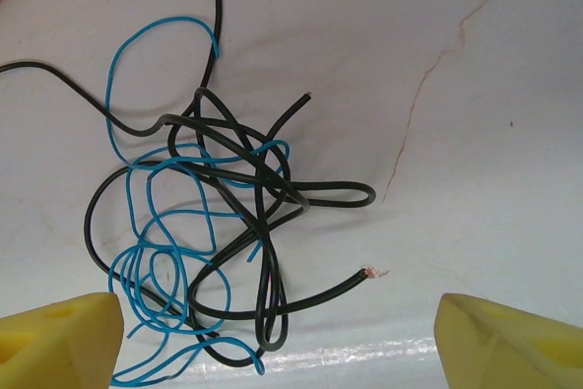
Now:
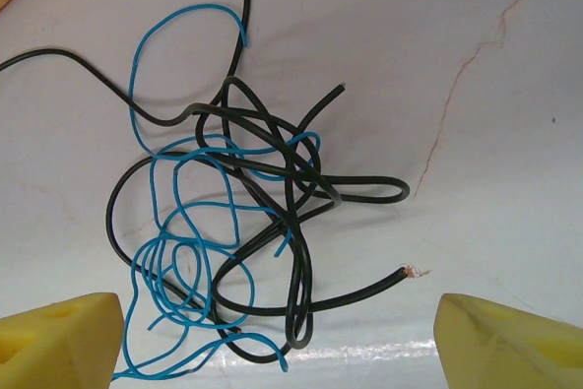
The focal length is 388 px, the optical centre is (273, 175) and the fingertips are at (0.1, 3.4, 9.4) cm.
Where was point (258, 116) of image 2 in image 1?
[228, 125]
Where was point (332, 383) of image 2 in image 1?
[310, 385]
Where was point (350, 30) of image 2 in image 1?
[317, 40]
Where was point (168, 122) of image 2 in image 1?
[143, 132]
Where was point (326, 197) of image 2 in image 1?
[296, 203]
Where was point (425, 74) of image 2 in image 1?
[390, 81]
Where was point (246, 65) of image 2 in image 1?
[219, 75]
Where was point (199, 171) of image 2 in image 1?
[176, 180]
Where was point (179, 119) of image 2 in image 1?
[153, 130]
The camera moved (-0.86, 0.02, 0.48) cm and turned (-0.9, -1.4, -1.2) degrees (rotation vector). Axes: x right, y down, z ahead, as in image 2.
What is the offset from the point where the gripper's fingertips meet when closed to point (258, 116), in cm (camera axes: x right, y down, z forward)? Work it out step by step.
Match in image 1: (228, 125)
Lens distortion: small
Without the rotation = (228, 125) rotated by (0.9, 1.4, 1.2) degrees = (239, 118)
Shift in x = 239 − 258 = -19 px
Pixels from centre = 239 − 273 = -34 px
Depth = (focal length × move right − pixels from centre × move ahead) ÷ shift = (388 × (-0.86) − (-34) × 0.48) ÷ (-19) = (-333.68 − (-16.32)) ÷ (-19) = -317.36 ÷ (-19) = 16.7 cm
Right of the camera = (x − centre x) × depth ÷ focal length = (258 − 273) × 16.7 ÷ 388 = -0.6 cm
Down from the camera = (y − centre y) × depth ÷ focal length = (116 − 175) × 16.7 ÷ 388 = -2.5 cm
Offset = (right, down, depth) − fingertips = (-0.6, -2.5, 16.7) − (0.1, 3.4, 9.4) = (-0.7, -5.9, 7.3) cm
If I closed now, would that point be between the fingertips? no
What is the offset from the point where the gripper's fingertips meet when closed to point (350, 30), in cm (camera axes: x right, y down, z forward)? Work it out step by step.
Match in image 1: (317, 40)
Lens distortion: small
Without the rotation = (317, 40) rotated by (0.9, 1.4, 1.2) degrees = (330, 34)
Shift in x = 330 − 350 = -20 px
Pixels from centre = 330 − 273 = 57 px
Depth = (focal length × move right − pixels from centre × move ahead) ÷ shift = (388 × (-0.86) − 57 × 0.48) ÷ (-20) = (-333.68 − 27.36) ÷ (-20) = -361.04 ÷ (-20) = 18.1 cm
Right of the camera = (x − centre x) × depth ÷ focal length = (350 − 273) × 18.1 ÷ 388 = 3.6 cm
Down from the camera = (y − centre y) × depth ÷ focal length = (30 − 175) × 18.1 ÷ 388 = -6.8 cm
Offset = (right, down, depth) − fingertips = (3.6, -6.8, 18.1) − (0.1, 3.4, 9.4) = (3.5, -10.2, 8.7) cm
If I closed now, would that point be between the fingertips? no
